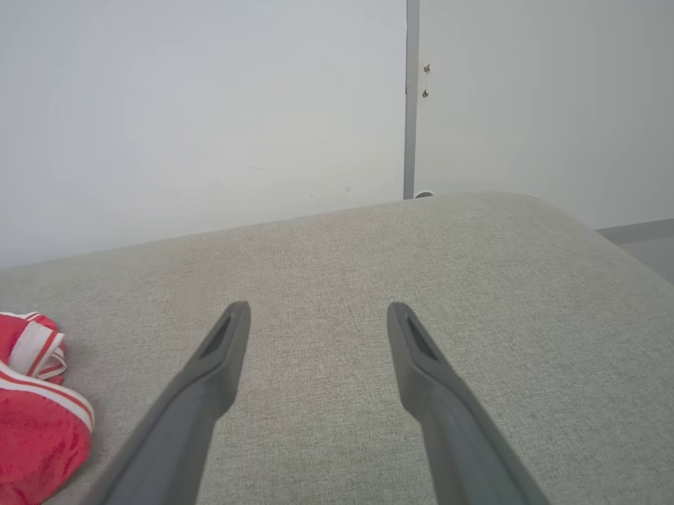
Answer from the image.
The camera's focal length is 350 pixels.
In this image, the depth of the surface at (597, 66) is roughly 0.645m.
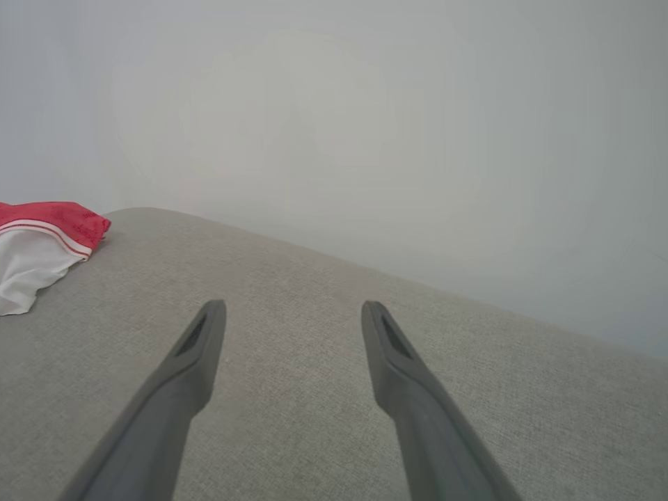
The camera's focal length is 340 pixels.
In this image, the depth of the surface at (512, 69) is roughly 0.373m.
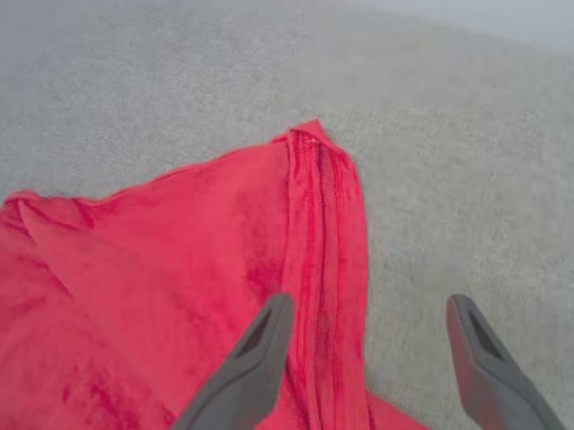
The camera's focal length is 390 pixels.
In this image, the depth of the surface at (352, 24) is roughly 0.327m.
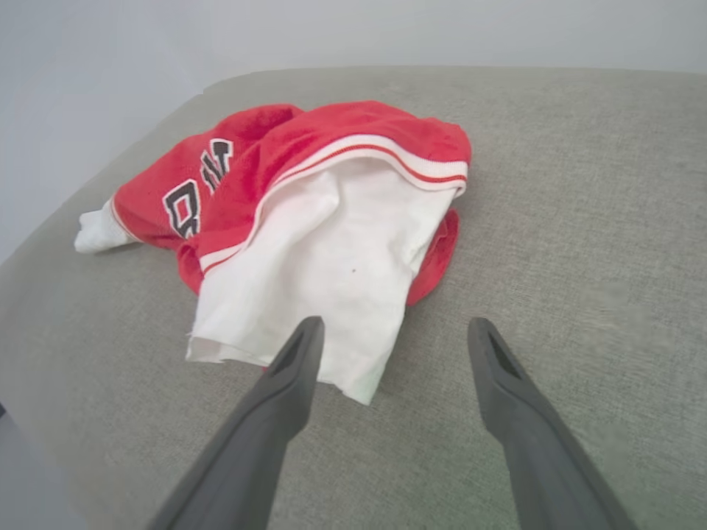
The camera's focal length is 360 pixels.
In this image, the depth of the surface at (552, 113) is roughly 0.261m.
